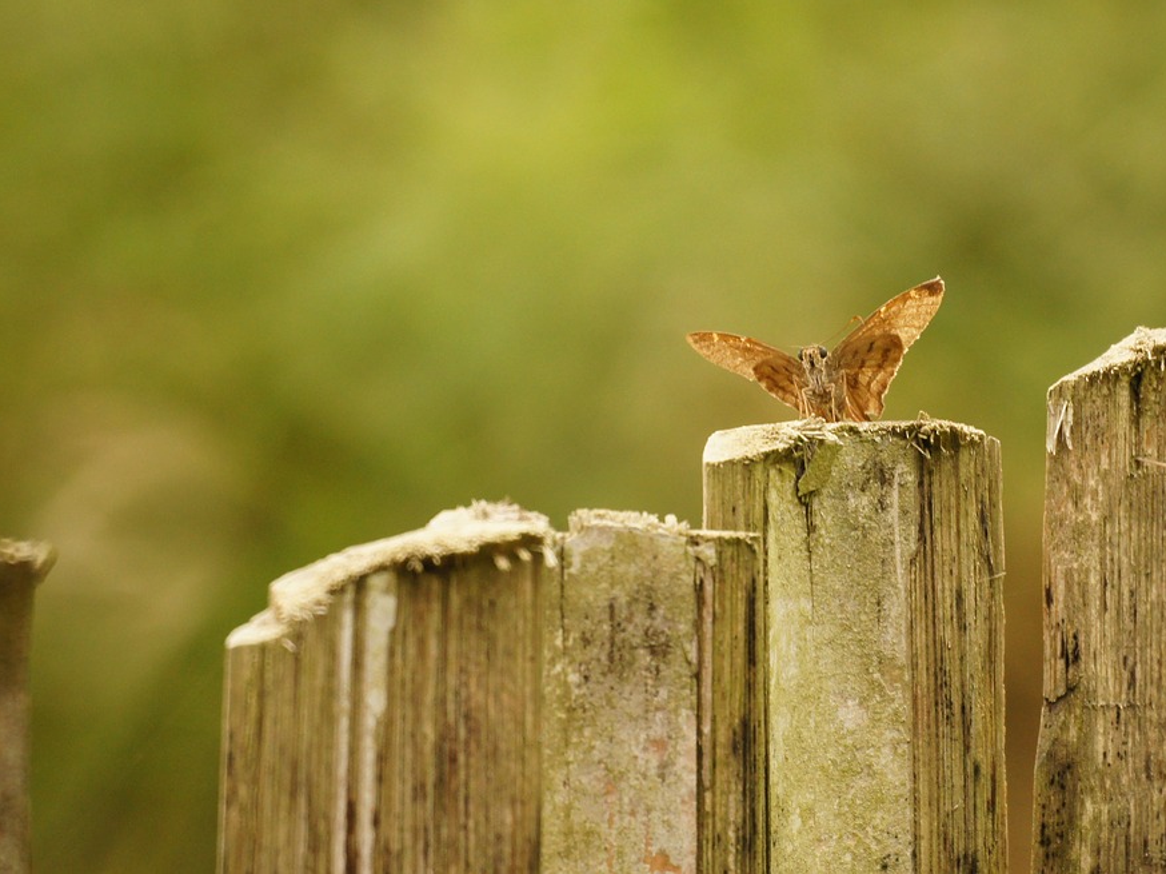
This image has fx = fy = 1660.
Input: In terms of distance from the camera, does the wooden plank @ (875, 639) exceed the butterfly? True or false?
Output: False
Input: Length of the straight line joining the point at (977, 707) and the wooden plank @ (875, 639) in inches?
Output: Roughly 0.9 inches
Input: depth of the point at (977, 707)
In inches, please.
Output: Roughly 10.6 inches
Input: What's the distance from my viewpoint to the point at (1091, 475) in inches?
Output: Roughly 10.9 inches
Input: How far is it from the point at (773, 615) over to the butterfly @ (839, 367) in inches?
Output: Roughly 2.8 inches
Input: Work out how far the point at (1091, 475) is from the point at (567, 706). In inches, please.
Output: Roughly 3.8 inches
Input: depth from camera for the point at (773, 615)
In inches, please.
Output: Roughly 10.1 inches
Input: From the camera, how far is the point at (567, 706) in inches?
Output: Roughly 9.5 inches
